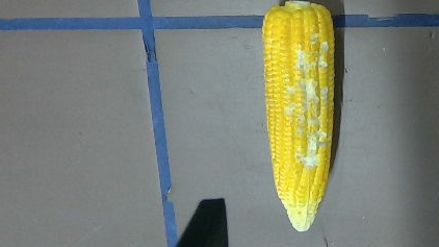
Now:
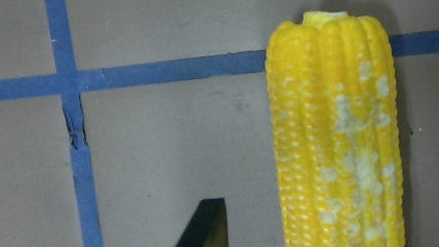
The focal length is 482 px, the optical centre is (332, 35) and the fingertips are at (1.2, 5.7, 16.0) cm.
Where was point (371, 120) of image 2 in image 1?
[316, 64]
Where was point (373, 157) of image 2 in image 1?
[315, 83]
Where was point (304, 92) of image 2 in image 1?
[280, 47]
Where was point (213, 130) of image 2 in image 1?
[231, 59]
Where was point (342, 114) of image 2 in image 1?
[300, 60]
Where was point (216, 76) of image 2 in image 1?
[234, 28]
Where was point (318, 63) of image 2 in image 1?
[289, 32]
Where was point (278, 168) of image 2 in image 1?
[265, 84]
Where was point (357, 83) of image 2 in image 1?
[309, 45]
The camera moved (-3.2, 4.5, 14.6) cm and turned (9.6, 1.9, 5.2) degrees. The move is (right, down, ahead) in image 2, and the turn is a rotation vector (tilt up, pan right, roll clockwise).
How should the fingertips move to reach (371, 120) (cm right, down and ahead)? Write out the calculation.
Same point in image 1: (316, 64)
Lens distortion: small
Without the rotation = (316, 64) rotated by (-9.6, -1.9, -5.2) degrees = (306, 149)
Disparity in x = 306 - 371 = -65 px
Pixels from centre = 306 - 332 = -26 px
Depth = (focal length · move right - pixels from centre · move ahead) / disparity = (482 · (-3.2) - (-26) · 14.6) / (-65) = (-1542.4 - (-379.6)) / (-65) = -1162.8 / (-65) = 17.9 cm
Right of the camera = (x - centre x) · depth / focal length = (371 - 332) · 17.9 / 482 = 1.4 cm
Down from the camera = (y - centre y) · depth / focal length = (120 - 35) · 17.9 / 482 = 3.2 cm
Offset = (right, down, depth) - fingertips = (1.4, 3.2, 17.9) - (1.2, 5.7, 16.0) = (0.2, -2.5, 1.9) cm
Between the fingers? no
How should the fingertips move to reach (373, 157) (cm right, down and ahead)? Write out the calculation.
Same point in image 1: (315, 83)
Lens distortion: small
Without the rotation = (315, 83) rotated by (-9.6, -1.9, -5.2) degrees = (306, 169)
Disparity in x = 306 - 373 = -67 px
Pixels from centre = 306 - 332 = -26 px
Depth = (focal length · move right - pixels from centre · move ahead) / disparity = (482 · (-3.2) - (-26) · 14.6) / (-67) = (-1542.4 - (-379.6)) / (-67) = -1162.8 / (-67) = 17.4 cm
Right of the camera = (x - centre x) · depth / focal length = (373 - 332) · 17.4 / 482 = 1.5 cm
Down from the camera = (y - centre y) · depth / focal length = (157 - 35) · 17.4 / 482 = 4.4 cm
Offset = (right, down, depth) - fingertips = (1.5, 4.4, 17.4) - (1.2, 5.7, 16.0) = (0.3, -1.3, 1.4) cm
Between the fingers? maybe
